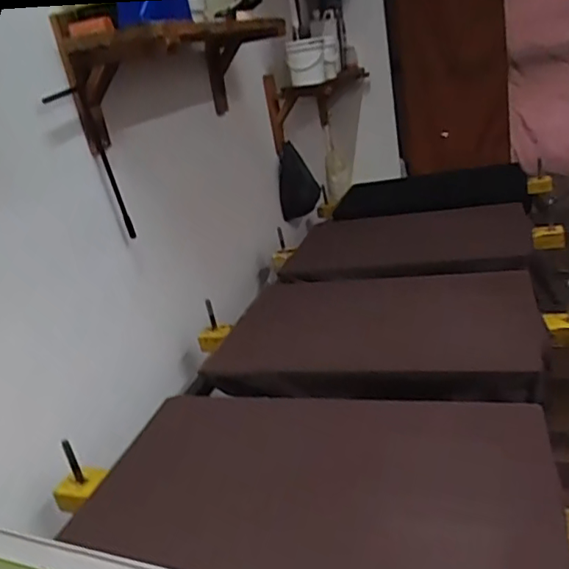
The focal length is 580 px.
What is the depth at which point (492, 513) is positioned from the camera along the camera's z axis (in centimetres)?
70.0

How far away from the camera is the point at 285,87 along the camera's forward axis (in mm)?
1809

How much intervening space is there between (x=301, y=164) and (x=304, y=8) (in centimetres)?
62.7

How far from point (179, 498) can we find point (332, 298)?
581 millimetres

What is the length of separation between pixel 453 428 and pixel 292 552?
41.1cm

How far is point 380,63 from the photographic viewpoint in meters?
2.035

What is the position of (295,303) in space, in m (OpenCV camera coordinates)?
(0.026, 0.046, 1.414)

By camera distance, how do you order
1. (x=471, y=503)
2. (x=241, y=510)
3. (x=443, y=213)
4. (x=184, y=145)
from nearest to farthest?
(x=471, y=503) → (x=241, y=510) → (x=184, y=145) → (x=443, y=213)

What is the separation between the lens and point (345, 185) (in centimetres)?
248.4

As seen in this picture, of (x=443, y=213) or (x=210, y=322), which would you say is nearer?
(x=210, y=322)

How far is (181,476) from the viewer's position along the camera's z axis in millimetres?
1056

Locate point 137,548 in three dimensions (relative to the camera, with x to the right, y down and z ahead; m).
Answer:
(-0.267, 0.481, 1.060)

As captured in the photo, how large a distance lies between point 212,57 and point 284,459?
0.994 metres

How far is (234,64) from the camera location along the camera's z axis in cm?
157.3

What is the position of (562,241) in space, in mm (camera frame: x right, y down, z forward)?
(693, -107, 1454)

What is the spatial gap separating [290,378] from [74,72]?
0.667 meters

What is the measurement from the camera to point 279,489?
3.336 ft

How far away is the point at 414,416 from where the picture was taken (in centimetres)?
85.4

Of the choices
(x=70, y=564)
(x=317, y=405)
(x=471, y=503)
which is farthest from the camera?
(x=317, y=405)

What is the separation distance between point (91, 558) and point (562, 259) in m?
2.200

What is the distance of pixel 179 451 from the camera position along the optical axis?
1049 millimetres

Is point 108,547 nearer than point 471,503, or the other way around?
point 471,503

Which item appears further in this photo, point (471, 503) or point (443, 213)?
point (443, 213)
